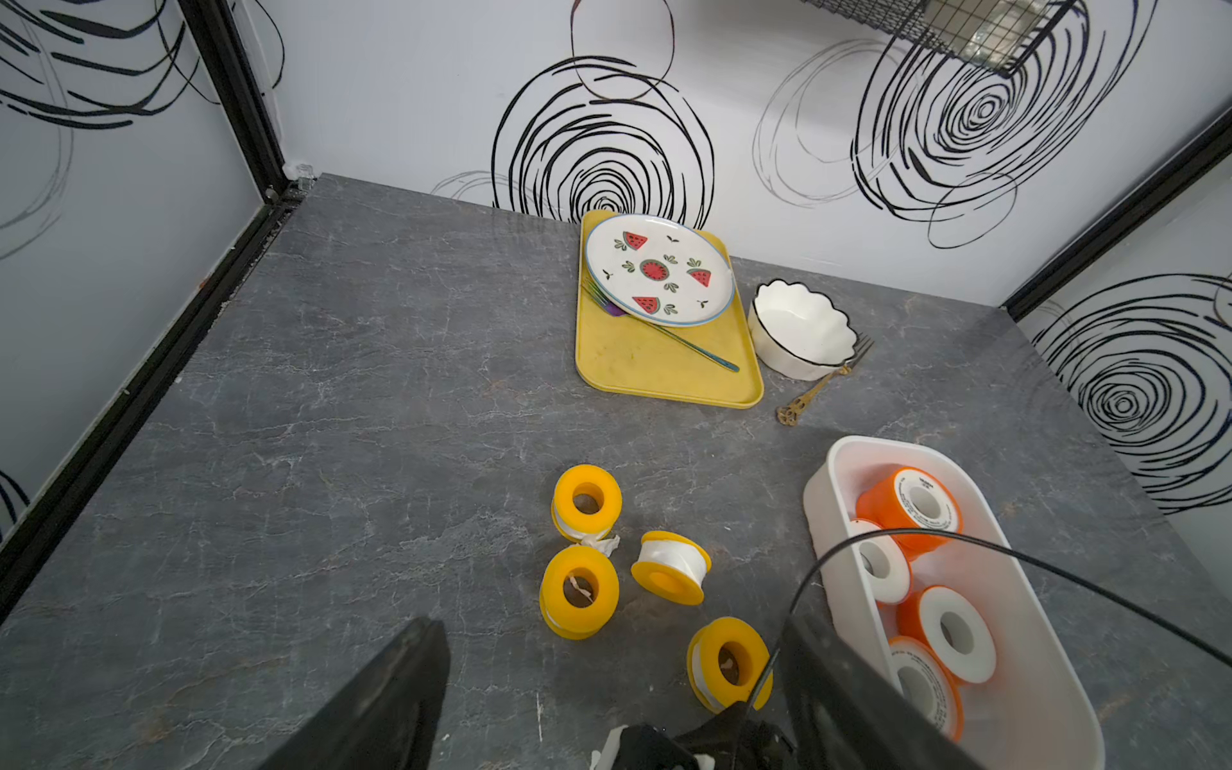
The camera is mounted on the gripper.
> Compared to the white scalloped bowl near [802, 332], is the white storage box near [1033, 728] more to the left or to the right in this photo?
right
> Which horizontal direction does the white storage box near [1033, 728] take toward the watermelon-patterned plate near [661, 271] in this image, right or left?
left
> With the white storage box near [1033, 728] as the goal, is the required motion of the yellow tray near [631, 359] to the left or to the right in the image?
right
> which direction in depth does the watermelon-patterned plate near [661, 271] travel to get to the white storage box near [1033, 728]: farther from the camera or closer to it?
closer
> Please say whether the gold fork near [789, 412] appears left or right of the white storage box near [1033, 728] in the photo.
left
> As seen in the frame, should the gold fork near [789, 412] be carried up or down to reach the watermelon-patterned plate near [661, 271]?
up
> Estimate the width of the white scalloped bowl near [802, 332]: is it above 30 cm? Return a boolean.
false
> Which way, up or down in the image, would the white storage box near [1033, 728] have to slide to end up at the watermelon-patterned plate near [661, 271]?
up
